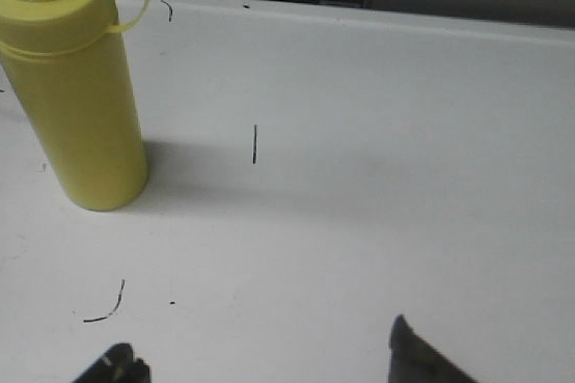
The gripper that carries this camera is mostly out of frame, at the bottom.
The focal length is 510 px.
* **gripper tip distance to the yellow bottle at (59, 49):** 193 millimetres
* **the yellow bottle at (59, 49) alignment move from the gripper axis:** 95 millimetres left; 69 millimetres up
